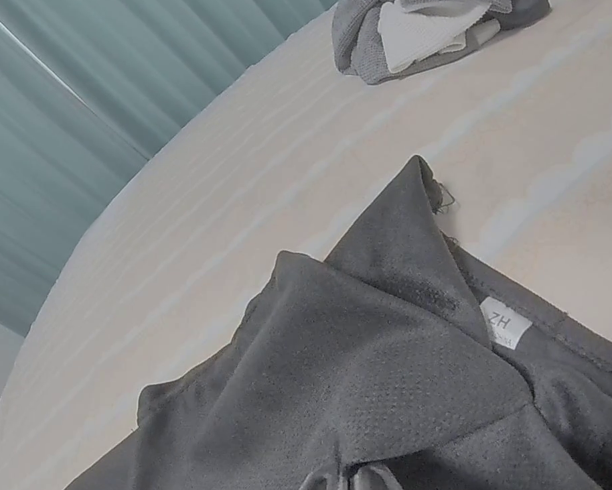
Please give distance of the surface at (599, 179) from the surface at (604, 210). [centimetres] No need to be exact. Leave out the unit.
2
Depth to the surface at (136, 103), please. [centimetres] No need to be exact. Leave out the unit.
135
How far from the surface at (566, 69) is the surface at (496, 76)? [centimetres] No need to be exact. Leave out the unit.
5
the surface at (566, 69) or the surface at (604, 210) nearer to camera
surface at (604, 210)
